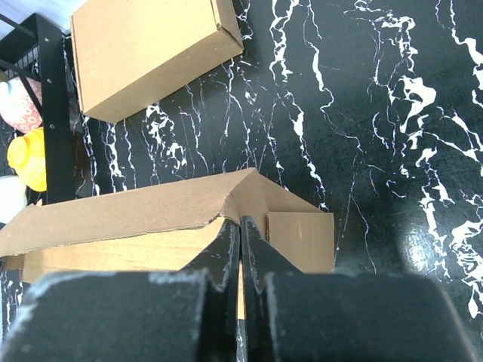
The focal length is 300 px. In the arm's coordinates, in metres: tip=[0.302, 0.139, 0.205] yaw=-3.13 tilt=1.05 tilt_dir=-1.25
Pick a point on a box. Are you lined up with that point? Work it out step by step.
Box: pixel (139, 49)
Where the gripper would land if lowered vertically: (279, 220)
Gap right in the image ≈ -0.229 m
Gap up in the image ≈ 0.229 m
Image right, in the arm's axes = (cos(yaw), sin(yaw)) = (cos(-3.13), sin(-3.13)) = (-1.000, -0.012)
Image up, in the arm's axes = (-sin(yaw), cos(yaw)) = (0.012, -1.000)
Move = gap right · image right + gap up · image up = -0.229 · (-1.000, -0.012) + 0.229 · (0.012, -1.000) = (0.232, -0.226) m
Goal = tip + move = (0.302, 0.139) + (0.232, -0.226) = (0.534, -0.087) m
Length of the move = √(0.232² + (-0.226)²) = 0.324 m
Lined up (within 0.02 m)? 0.324 ≥ 0.02, so no
